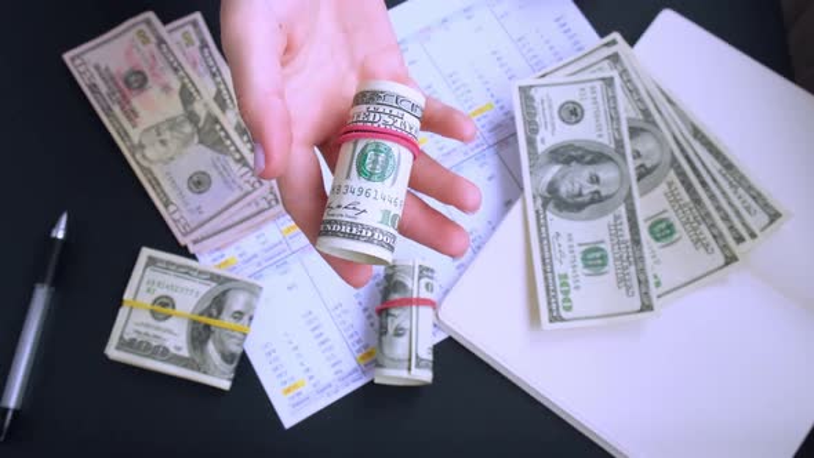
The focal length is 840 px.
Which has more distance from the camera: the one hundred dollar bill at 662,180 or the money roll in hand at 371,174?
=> The one hundred dollar bill is further.
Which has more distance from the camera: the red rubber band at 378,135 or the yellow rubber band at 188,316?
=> The yellow rubber band is further.
